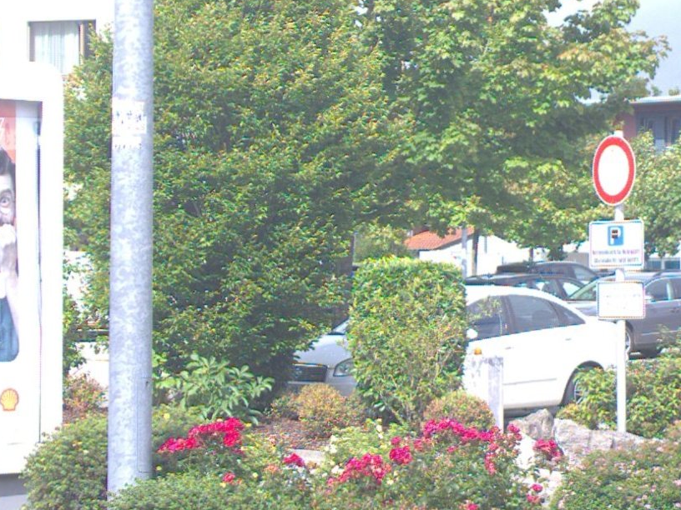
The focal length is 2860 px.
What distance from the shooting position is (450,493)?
36.5ft

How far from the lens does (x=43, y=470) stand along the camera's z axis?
13818 mm

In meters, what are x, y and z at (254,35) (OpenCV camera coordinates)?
(-0.81, -2.04, 26.73)

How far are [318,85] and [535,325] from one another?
455 cm

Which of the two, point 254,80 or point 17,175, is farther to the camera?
point 254,80

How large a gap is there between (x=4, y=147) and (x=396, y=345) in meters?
12.0

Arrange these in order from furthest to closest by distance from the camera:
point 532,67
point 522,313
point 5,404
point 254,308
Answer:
1. point 532,67
2. point 254,308
3. point 522,313
4. point 5,404

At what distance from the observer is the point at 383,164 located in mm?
27134

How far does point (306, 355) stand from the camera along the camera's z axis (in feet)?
91.2

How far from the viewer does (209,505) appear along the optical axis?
11.5m

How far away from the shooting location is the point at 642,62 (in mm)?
32052

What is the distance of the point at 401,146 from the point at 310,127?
4.21 feet

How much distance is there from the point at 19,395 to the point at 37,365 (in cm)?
17

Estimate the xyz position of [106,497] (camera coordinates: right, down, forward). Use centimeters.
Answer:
(-103, 107, 1264)

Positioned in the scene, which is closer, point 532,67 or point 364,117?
point 364,117

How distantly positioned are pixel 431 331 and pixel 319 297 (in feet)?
6.71

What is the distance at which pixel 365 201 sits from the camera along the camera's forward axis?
27.2 m

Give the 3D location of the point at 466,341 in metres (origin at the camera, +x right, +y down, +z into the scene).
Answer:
(1.11, 0.76, 25.31)

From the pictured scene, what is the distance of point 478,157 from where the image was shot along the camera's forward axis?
97.4ft

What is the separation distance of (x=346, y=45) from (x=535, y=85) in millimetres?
3913

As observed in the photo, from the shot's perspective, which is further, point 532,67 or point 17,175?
point 532,67

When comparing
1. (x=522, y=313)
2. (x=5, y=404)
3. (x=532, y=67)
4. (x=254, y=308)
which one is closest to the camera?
(x=5, y=404)

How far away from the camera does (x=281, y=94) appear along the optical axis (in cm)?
2642
